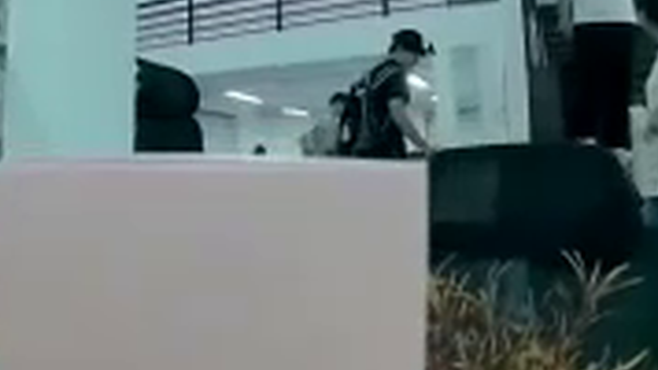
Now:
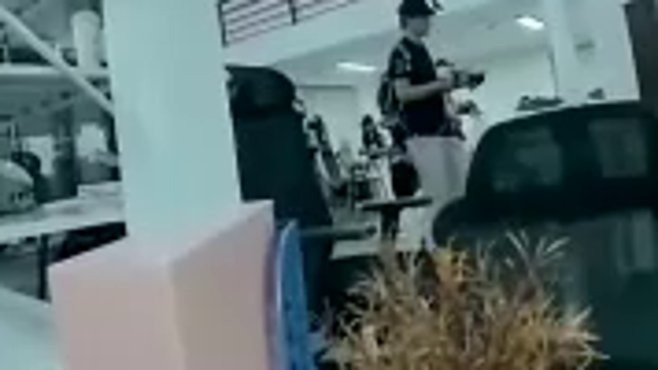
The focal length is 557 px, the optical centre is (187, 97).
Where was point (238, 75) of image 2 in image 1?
[148, 71]
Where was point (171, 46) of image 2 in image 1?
[82, 25]
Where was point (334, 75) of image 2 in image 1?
[219, 102]
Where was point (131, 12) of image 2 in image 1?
out of view
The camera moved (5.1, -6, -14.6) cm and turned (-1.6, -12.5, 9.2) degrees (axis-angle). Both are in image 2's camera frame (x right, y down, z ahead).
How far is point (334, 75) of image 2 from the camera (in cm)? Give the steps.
Match in image 1: (219, 102)
Lens distortion: small
With the camera's turn undone = (219, 102) rotated by (1.6, 12.5, -9.2) degrees = (343, 71)
Parallax in x = 343 - 334 = 9 px, too small to triangulate
Estimated depth ≈ 735.8 cm
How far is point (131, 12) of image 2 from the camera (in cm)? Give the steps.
Match in image 1: out of view, so can't triangulate
Estimated depth ≈ 151.0 cm
